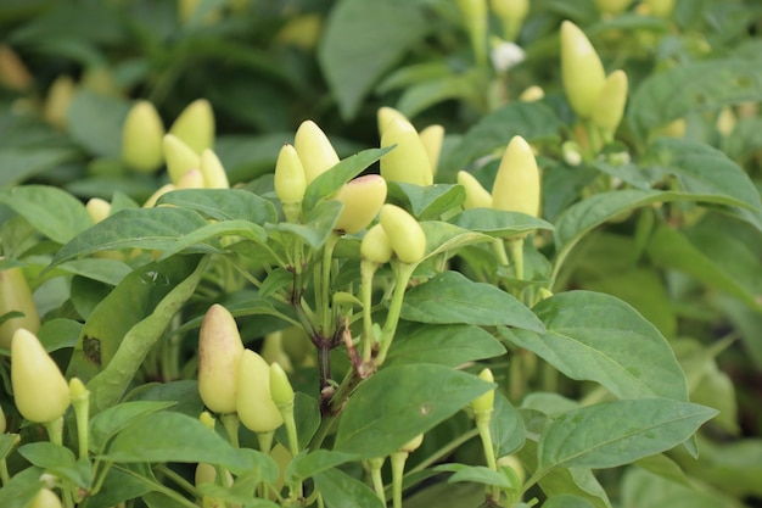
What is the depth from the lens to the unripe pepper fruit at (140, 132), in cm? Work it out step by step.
Edge pixels: (144, 100), (141, 171)
Real size across the line of sight ~ 3.0 cm
Size in pixels = sqrt((144 - 141)**2 + (171 - 100)**2) = 71 px
Focal length ~ 2700 px
Depth = focal length * real size / size in pixels = 2700 * 3.0 / 71 = 114.1 cm
